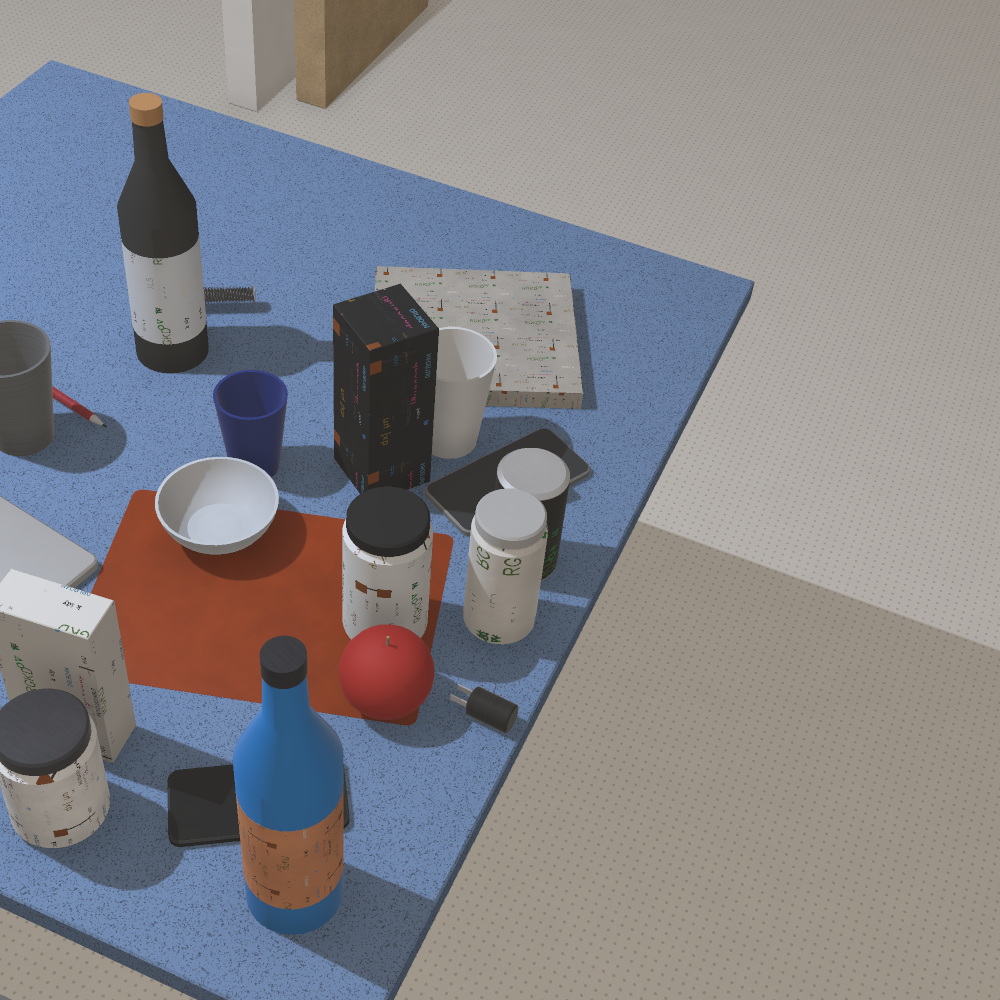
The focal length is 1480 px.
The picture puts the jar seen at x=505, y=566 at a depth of 1.26 metres.
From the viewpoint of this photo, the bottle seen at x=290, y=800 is 1.00 metres away.
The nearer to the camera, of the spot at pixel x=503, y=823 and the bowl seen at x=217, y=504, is the bowl seen at x=217, y=504.
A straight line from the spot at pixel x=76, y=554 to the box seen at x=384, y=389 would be 0.32 metres long.
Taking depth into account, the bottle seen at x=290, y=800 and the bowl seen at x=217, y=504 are 0.49 metres apart.
